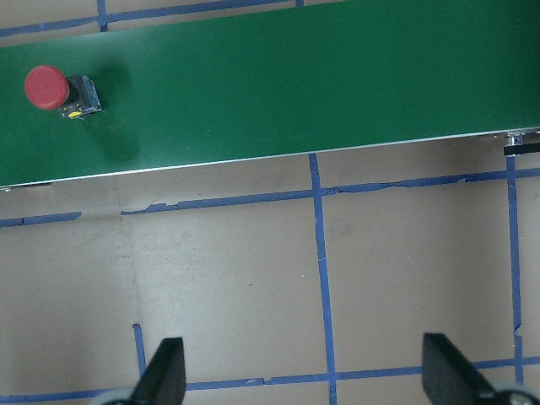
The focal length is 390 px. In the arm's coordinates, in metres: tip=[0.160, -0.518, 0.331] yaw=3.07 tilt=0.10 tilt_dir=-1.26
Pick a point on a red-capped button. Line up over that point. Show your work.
Red-capped button: at (45, 83)
Where the gripper would land: (292, 244)
Error right in the picture ~ -0.224 m
Error up in the picture ~ 0.167 m
Picture right, in the arm's axes = (cos(yaw), sin(yaw)) = (cos(3.07), sin(3.07)) = (-0.997, 0.072)
Picture up, in the arm's axes = (-sin(yaw), cos(yaw)) = (-0.072, -0.997)
Move = error right * picture right + error up * picture up = -0.224 * (-0.997, 0.072) + 0.167 * (-0.072, -0.997) = (0.211, -0.183) m
Target = tip + move = (0.160, -0.518) + (0.211, -0.183) = (0.371, -0.701) m
Length of the move = sqrt(0.211**2 + (-0.183)**2) = 0.279 m
Lined up before the move (within 0.02 m)? 0.279 >= 0.02, so no
